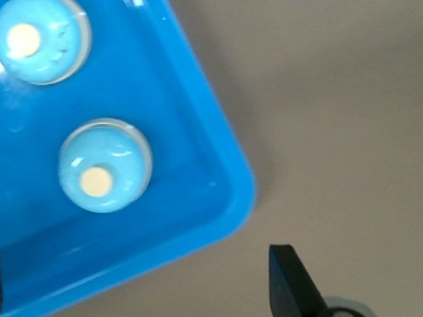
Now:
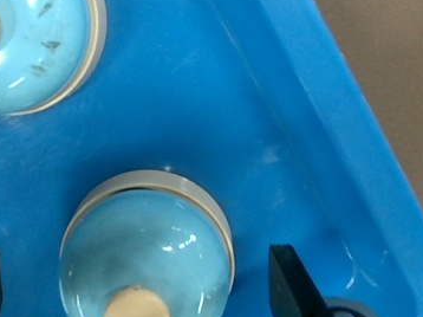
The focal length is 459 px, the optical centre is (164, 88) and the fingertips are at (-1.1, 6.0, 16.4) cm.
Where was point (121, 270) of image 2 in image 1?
[90, 160]
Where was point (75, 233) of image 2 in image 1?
[68, 144]
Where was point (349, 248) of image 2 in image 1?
[209, 166]
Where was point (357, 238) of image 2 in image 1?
[209, 158]
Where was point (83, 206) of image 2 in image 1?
[74, 133]
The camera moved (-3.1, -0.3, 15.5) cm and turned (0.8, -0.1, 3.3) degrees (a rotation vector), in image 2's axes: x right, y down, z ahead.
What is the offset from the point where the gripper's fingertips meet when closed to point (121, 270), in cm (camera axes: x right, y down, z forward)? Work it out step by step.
Same point in image 1: (90, 160)
Lens distortion: small
Corrected for the turn = (90, 160) rotated by (-0.8, 0.1, -3.3) degrees = (95, 171)
Parallax in y = 171 - 270 = -99 px
Pixels from centre = 171 - 88 = 83 px
Depth = (focal length · move down - pixels from centre · move ahead) / parallax = (459 · (-0.3) - 83 · 15.5) / (-99) = (-137.7 - 1286.5) / (-99) = -1424.2 / (-99) = 14.4 cm
Right of the camera = (x - centre x) · depth / focal length = (121 - 164) · 14.4 / 459 = -1.3 cm
Down from the camera = (y - centre y) · depth / focal length = (270 - 88) · 14.4 / 459 = 5.7 cm
Offset = (right, down, depth) - fingertips = (-1.3, 5.7, 14.4) - (-1.1, 6.0, 16.4) = (-0.2, -0.3, -2.0) cm
Is that point where the fingertips would close? yes
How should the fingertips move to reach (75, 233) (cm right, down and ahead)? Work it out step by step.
Same point in image 1: (68, 144)
Lens distortion: small
Corrected for the turn = (68, 144) rotated by (-0.8, 0.1, -3.3) degrees = (72, 156)
Parallax in y = 156 - 233 = -77 px
Pixels from centre = 156 - 88 = 68 px
Depth = (focal length · move down - pixels from centre · move ahead) / parallax = (459 · (-0.3) - 68 · 15.5) / (-77) = (-137.7 - 1054) / (-77) = -1191.7 / (-77) = 15.5 cm
Right of the camera = (x - centre x) · depth / focal length = (75 - 164) · 15.5 / 459 = -3.0 cm
Down from the camera = (y - centre y) · depth / focal length = (233 - 88) · 15.5 / 459 = 4.9 cm
Offset = (right, down, depth) - fingertips = (-3.0, 4.9, 15.5) - (-1.1, 6.0, 16.4) = (-1.9, -1.1, -0.9) cm
Is that point where the fingertips would close? maybe
